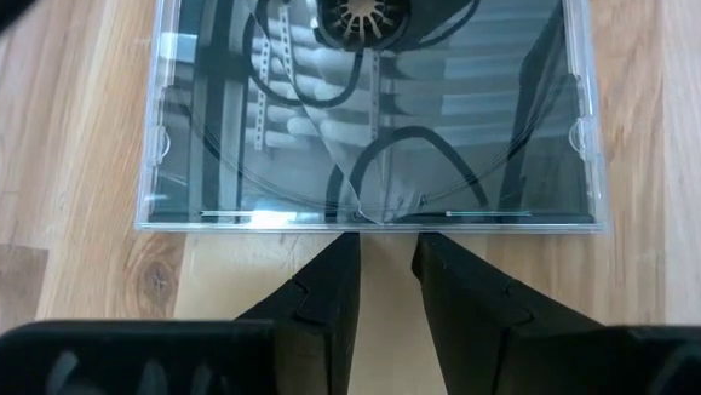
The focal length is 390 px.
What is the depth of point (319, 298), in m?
0.067
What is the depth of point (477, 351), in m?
0.068
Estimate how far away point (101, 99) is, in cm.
12.2
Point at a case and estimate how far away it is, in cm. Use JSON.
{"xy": [396, 116], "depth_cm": 11.1}
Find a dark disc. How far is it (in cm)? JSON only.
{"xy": [363, 3], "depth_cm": 11.5}
